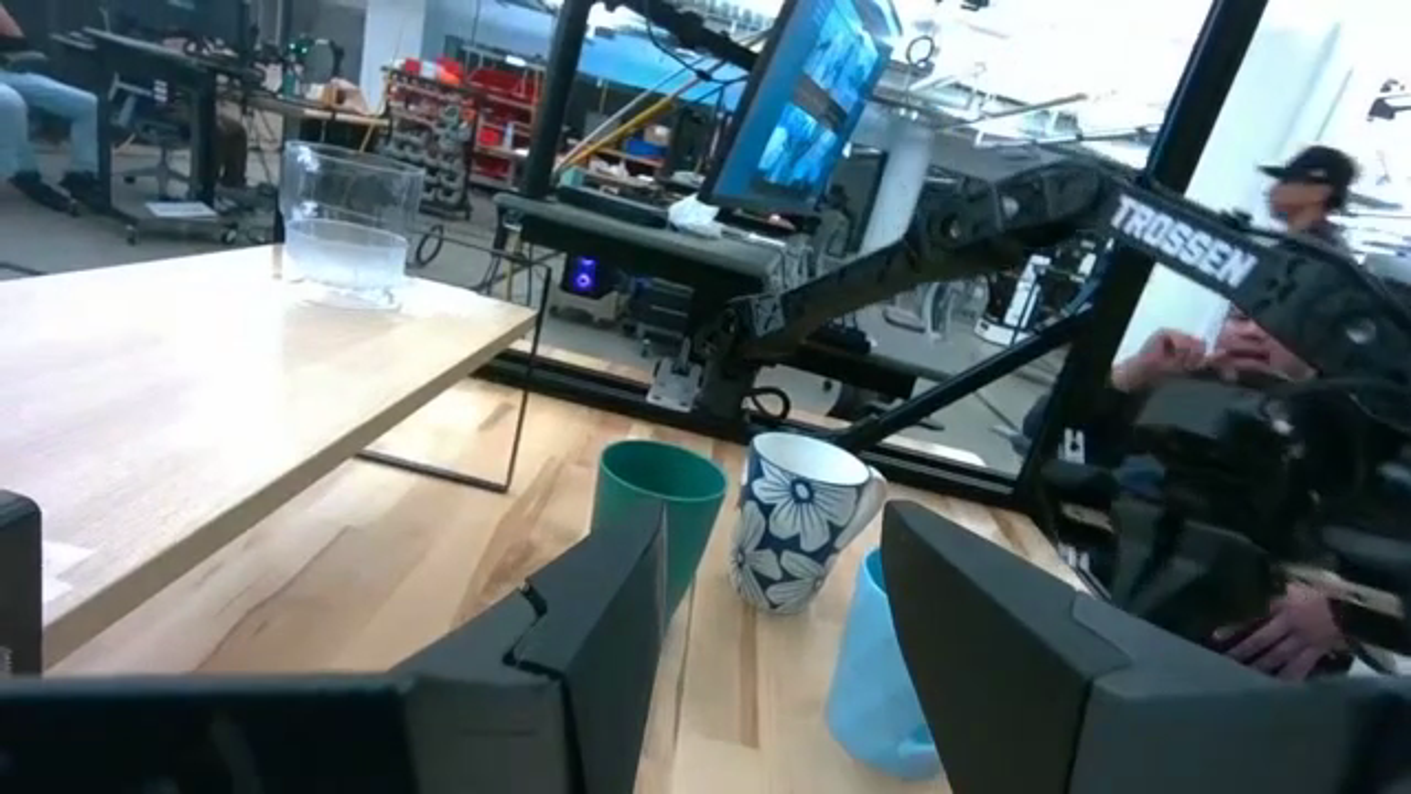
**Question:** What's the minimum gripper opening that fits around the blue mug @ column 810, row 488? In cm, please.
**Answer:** 7.8 cm

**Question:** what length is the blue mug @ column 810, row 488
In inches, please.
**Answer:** I'd guess 4.8 in.

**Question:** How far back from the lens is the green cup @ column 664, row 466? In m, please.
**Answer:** Looks like 0.461 m.

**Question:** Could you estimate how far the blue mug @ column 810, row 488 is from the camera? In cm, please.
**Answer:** 46.8 cm.

